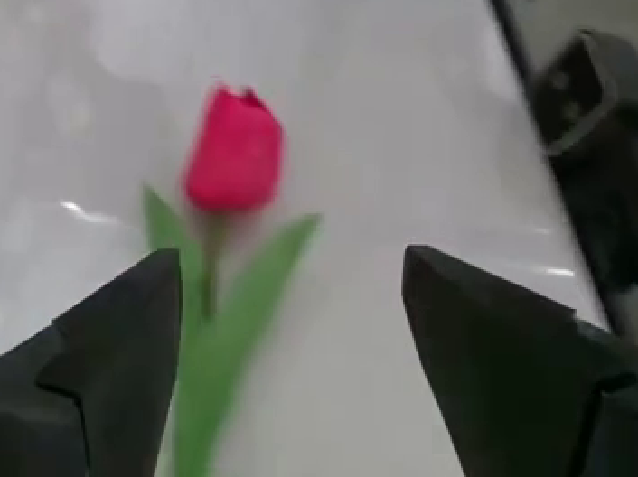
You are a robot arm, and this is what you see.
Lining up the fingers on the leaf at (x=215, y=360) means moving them sixteen millimetres left and sixty-three millimetres down.
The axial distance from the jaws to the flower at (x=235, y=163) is eighty-six millimetres.
